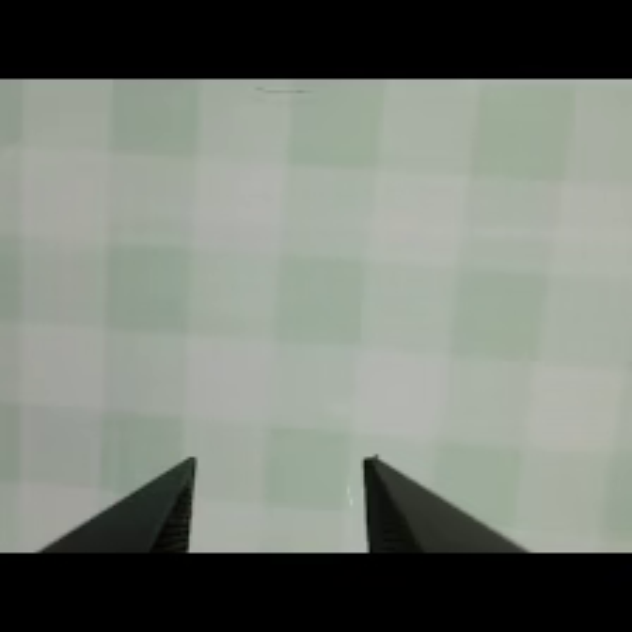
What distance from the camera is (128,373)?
0.305 metres

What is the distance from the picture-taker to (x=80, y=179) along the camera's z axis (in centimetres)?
29.4

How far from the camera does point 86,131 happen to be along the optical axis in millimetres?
292

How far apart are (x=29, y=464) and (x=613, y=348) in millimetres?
279

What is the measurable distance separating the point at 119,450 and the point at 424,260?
0.168 m

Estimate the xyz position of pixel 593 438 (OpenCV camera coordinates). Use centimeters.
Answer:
(14.7, 4.0, 29.8)

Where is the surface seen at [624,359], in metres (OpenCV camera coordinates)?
(0.160, 0.004, 0.296)

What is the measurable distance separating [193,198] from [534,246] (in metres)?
0.156

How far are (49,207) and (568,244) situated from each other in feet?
0.774

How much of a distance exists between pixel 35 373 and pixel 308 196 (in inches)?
6.03

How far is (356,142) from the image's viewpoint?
28.9 centimetres

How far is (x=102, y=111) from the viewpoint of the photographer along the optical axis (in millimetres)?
291

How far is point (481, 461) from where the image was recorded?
0.302m

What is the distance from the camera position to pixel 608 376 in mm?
297

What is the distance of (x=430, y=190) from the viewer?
11.44 inches

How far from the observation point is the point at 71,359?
1.001 ft

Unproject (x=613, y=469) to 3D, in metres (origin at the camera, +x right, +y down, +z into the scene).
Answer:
(0.156, 0.054, 0.298)

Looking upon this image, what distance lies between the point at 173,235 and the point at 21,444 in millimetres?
125
